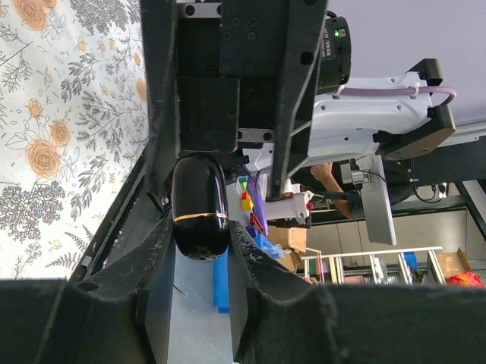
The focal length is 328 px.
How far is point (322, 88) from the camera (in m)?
0.29
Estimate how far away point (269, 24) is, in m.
0.19
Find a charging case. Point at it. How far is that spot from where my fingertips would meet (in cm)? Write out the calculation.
Where the fingertips would meet: pixel (199, 226), depth ~ 14.9 cm
Charging case: pixel (198, 191), depth ~ 12.4 cm
Ahead = object depth - fingertip depth = 12.4 - 14.9 = -2.5 cm
Right of the fingertips ~ 0.0 cm
Down from the fingertips ~ -1.7 cm
Distance = sqrt(ahead**2 + right**2 + down**2) = sqrt((-2.5)**2 + 0.0**2 + (-1.7)**2) = 3.0 cm
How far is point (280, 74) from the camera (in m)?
0.18
